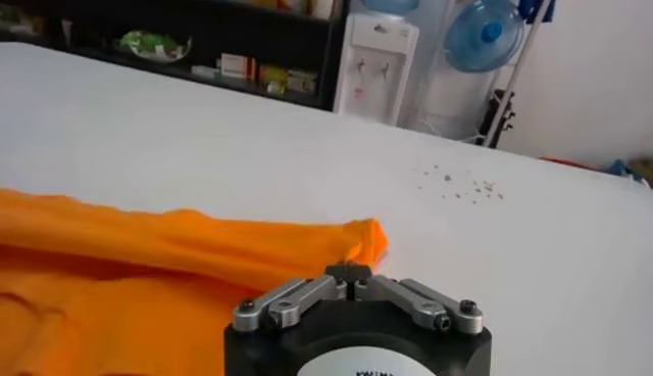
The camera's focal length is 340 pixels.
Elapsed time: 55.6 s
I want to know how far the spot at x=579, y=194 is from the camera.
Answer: Around 48.1 centimeters.
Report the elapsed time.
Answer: The elapsed time is 55.6 s.
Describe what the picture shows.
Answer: A gripper is over a white table with orange fabric and a scatter of small bits on it, with a dark shelf unit and a water dispenser in the background.
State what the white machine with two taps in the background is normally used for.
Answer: Dispensing drinking water
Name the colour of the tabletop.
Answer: White
